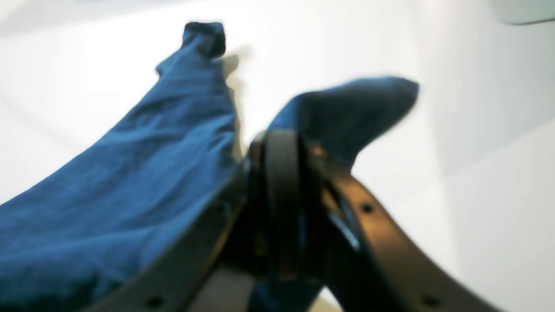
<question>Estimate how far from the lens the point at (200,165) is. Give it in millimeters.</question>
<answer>I'd estimate 339 mm.</answer>
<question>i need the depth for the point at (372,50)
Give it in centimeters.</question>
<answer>Close to 42 cm.</answer>
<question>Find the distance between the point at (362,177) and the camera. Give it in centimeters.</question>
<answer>I'd say 33 cm.</answer>
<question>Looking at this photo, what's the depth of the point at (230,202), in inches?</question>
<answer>Looks like 3 in.</answer>
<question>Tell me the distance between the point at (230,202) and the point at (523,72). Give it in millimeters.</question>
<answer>It's about 388 mm.</answer>
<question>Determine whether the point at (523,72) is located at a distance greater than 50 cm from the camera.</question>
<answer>No.</answer>
